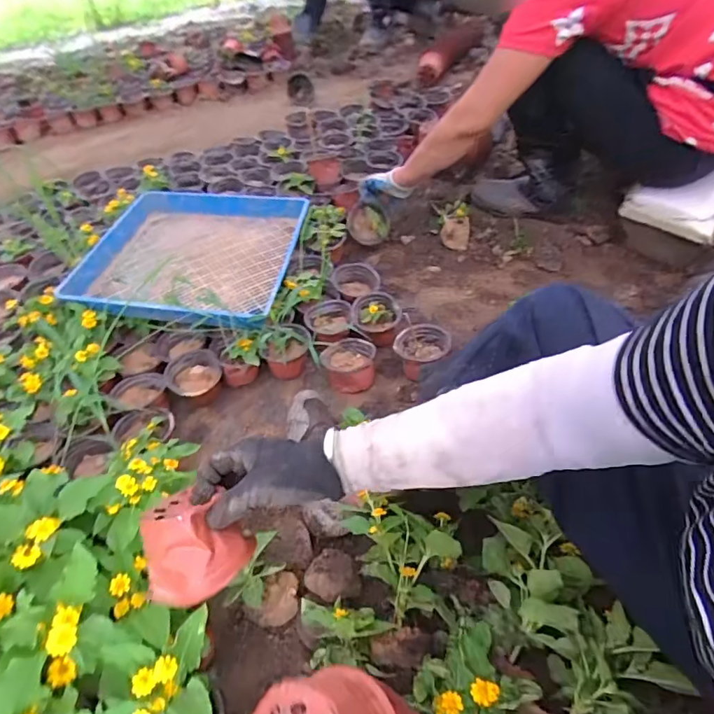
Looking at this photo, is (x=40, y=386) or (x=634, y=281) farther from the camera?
(x=634, y=281)

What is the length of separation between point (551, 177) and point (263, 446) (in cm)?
95.4

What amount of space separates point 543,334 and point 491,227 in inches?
27.78

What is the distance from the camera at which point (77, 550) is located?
0.486m

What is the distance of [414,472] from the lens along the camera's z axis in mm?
417

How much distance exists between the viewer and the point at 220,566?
40.5cm

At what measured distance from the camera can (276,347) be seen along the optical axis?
91.3cm

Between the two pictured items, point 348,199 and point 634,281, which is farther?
point 348,199

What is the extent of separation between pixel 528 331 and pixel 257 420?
537 mm

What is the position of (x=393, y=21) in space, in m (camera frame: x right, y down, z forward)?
(0.159, -1.451, 2.108)

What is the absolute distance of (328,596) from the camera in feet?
2.038

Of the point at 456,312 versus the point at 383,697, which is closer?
the point at 383,697

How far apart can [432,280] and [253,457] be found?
0.769 meters

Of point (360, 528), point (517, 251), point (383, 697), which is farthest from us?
point (517, 251)

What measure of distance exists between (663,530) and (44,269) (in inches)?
53.43

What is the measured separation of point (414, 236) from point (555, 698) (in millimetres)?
930

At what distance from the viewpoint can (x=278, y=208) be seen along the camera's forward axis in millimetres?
1153

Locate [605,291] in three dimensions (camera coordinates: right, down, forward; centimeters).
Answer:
(53.1, -14.0, 103.7)

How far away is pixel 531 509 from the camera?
2.079 feet

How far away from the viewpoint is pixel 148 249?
3.677 ft

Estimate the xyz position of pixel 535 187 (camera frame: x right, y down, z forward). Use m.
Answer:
(0.402, -0.382, 1.095)

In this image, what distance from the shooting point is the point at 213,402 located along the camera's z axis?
933 millimetres

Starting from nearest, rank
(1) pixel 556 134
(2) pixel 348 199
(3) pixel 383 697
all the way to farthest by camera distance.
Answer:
(3) pixel 383 697 → (1) pixel 556 134 → (2) pixel 348 199
